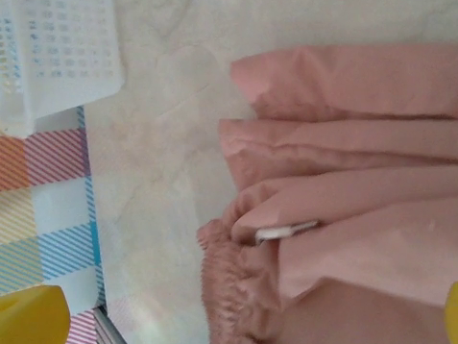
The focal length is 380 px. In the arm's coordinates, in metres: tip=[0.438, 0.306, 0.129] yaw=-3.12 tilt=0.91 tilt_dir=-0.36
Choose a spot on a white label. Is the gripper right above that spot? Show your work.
White label: at (287, 231)
Spot straight below the gripper: (399, 238)
Gap right in the image ≈ -0.061 m
Gap up in the image ≈ -0.015 m
Image right, in the arm's axes = (cos(yaw), sin(yaw)) = (cos(-3.12), sin(-3.12)) = (-1.000, -0.022)
Image up, in the arm's axes = (-sin(yaw), cos(yaw)) = (0.022, -1.000)
Move = gap right × image right + gap up × image up = -0.061 × (-1.000, -0.022) + (-0.015) × (0.022, -1.000) = (0.061, 0.016) m
Goal = tip + move = (0.438, 0.306) + (0.061, 0.016) = (0.499, 0.322) m
Distance to move = √(0.061² + 0.016²) = 0.063 m
Lined up (within 0.02 m)? 0.063 ≥ 0.02, so no
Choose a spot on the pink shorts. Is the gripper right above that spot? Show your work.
Pink shorts: at (397, 218)
Spot straight below the gripper: (399, 238)
Gap right in the image ≈ -0.002 m
Gap up in the image ≈ 0.006 m
Image right, in the arm's axes = (cos(yaw), sin(yaw)) = (cos(-3.12), sin(-3.12)) = (-1.000, -0.022)
Image up, in the arm's axes = (-sin(yaw), cos(yaw)) = (0.022, -1.000)
Move = gap right × image right + gap up × image up = -0.002 × (-1.000, -0.022) + 0.006 × (0.022, -1.000) = (0.002, -0.006) m
Goal = tip + move = (0.438, 0.306) + (0.002, -0.006) = (0.440, 0.300) m
Distance to move = √(0.002² + (-0.006)²) = 0.006 m
Lined up (within 0.02 m)? 0.006 < 0.02, so yes
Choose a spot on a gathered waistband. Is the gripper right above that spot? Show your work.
Gathered waistband: at (230, 304)
Spot straight below the gripper: (399, 238)
Gap right in the image ≈ -0.105 m
Gap up in the image ≈ -0.072 m
Image right, in the arm's axes = (cos(yaw), sin(yaw)) = (cos(-3.12), sin(-3.12)) = (-1.000, -0.022)
Image up, in the arm's axes = (-sin(yaw), cos(yaw)) = (0.022, -1.000)
Move = gap right × image right + gap up × image up = -0.105 × (-1.000, -0.022) + (-0.072) × (0.022, -1.000) = (0.103, 0.074) m
Goal = tip + move = (0.438, 0.306) + (0.103, 0.074) = (0.541, 0.380) m
Distance to move = √(0.103² + 0.074²) = 0.127 m
Lined up (within 0.02 m)? 0.127 ≥ 0.02, so no
